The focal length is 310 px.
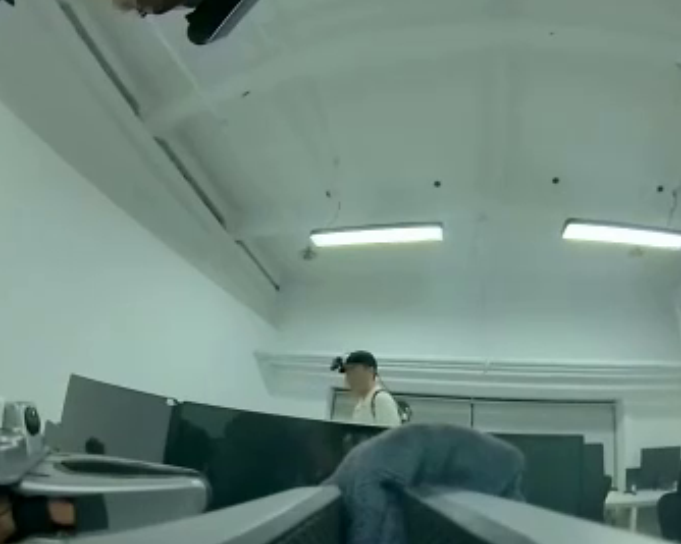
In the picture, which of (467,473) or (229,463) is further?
(229,463)

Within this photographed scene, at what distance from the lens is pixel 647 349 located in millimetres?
2342

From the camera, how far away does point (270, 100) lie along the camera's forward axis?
238.3 centimetres

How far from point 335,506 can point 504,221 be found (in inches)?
127.32

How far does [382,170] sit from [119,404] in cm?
262.9

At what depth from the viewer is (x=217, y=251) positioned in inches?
128.80

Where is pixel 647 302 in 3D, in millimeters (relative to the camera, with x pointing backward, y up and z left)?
(-2564, -177, -3508)

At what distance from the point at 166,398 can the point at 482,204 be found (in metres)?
2.922

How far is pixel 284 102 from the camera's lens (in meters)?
2.383

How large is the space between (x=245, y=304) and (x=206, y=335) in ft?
2.436

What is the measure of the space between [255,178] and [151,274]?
134.5 cm

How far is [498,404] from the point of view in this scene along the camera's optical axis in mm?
2867

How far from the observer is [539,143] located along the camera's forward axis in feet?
7.117

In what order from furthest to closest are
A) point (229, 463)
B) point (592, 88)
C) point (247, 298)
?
point (247, 298) → point (592, 88) → point (229, 463)

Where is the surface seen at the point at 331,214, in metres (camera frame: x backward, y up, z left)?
(-3.324, 0.611, 0.101)

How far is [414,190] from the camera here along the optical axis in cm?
287.1

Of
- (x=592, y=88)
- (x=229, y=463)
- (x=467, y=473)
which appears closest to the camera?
(x=467, y=473)

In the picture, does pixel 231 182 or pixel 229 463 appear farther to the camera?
pixel 231 182

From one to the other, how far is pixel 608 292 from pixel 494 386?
5.845 feet

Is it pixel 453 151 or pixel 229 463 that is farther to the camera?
pixel 453 151

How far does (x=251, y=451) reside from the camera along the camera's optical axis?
409 mm

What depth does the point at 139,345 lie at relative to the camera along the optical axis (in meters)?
2.207

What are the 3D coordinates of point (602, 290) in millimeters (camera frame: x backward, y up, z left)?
(-2819, -83, -2976)
